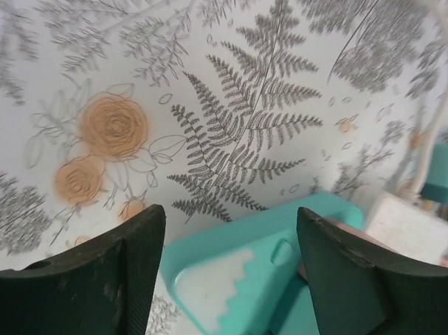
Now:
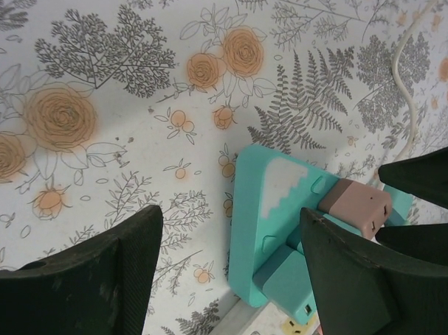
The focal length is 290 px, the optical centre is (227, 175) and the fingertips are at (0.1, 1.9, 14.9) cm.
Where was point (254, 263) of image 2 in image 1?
out of view
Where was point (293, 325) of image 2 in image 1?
out of view
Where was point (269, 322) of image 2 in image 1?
out of view
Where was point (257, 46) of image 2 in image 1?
[128, 105]
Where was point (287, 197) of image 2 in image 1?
[236, 293]
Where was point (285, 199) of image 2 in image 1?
[236, 296]
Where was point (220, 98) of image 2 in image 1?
[117, 196]
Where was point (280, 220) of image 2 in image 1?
[242, 317]
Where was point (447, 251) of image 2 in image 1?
out of view
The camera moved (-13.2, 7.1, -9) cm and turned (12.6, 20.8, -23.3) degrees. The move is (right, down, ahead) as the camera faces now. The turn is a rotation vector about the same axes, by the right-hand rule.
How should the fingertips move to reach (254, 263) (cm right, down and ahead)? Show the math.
In image 1: out of view, so can't triangulate
Depth ≈ 22.2 cm
Right of the camera = (x - centre x) * depth / focal length = (254 - 227) * 22.2 / 290 = 2.1 cm
Down from the camera = (y - centre y) * depth / focal length = (263 - 175) * 22.2 / 290 = 6.7 cm
From the fingertips = (right, down, depth) - fingertips = (2.1, 6.7, 22.2) - (0.1, 1.9, 14.9) = (2.0, 4.8, 7.3) cm
Between the fingers? no
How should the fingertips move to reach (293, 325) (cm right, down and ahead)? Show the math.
In image 1: out of view, so can't triangulate
Depth ≈ 26.9 cm
Right of the camera ≈ 6.2 cm
Down from the camera ≈ 14.1 cm
From the fingertips = (right, down, depth) - fingertips = (6.2, 14.1, 26.9) - (0.1, 1.9, 14.9) = (6.1, 12.2, 12.0) cm
Between the fingers? no
